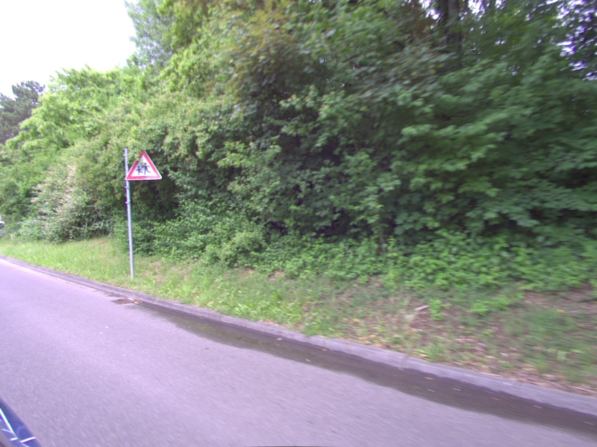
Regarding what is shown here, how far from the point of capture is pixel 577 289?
14.0ft

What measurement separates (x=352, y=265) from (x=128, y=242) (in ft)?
27.0

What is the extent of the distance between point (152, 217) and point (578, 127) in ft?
32.8

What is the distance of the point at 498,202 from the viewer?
218 inches

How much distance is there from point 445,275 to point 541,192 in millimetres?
1816

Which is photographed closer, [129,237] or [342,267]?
[342,267]

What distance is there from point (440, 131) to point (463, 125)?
1.53ft

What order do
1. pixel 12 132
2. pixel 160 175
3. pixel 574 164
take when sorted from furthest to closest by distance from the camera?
pixel 12 132
pixel 160 175
pixel 574 164

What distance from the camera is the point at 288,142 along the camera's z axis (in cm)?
720

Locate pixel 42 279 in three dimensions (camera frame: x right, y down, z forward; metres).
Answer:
(-7.58, 1.62, 10.92)

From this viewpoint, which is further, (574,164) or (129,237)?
(129,237)

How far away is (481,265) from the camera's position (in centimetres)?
499

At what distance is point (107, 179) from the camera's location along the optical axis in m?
11.2

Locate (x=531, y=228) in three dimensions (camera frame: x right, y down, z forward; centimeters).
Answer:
(351, 8, 567)

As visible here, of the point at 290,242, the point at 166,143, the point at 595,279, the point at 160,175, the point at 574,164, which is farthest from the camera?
the point at 160,175

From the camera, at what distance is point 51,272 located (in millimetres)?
11759

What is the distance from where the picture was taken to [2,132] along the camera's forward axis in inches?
1431

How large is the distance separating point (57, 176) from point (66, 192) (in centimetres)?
188

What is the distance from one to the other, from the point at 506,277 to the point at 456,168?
1519 millimetres

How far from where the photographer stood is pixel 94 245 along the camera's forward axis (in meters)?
14.7

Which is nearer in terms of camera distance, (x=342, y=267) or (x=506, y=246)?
(x=506, y=246)

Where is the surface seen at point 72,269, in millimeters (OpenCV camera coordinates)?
(-6900, 1352, 11243)

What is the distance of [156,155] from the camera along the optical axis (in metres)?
9.43
